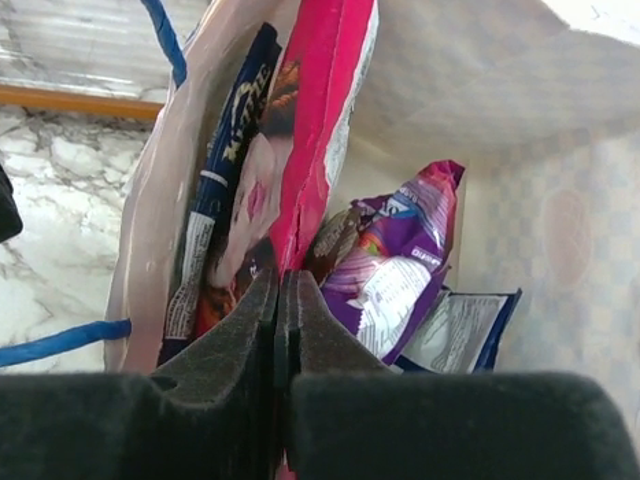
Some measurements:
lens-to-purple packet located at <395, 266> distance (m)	0.292
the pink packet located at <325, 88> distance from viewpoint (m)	0.156
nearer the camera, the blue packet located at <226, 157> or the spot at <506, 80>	blue packet located at <226, 157>
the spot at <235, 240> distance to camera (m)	0.180
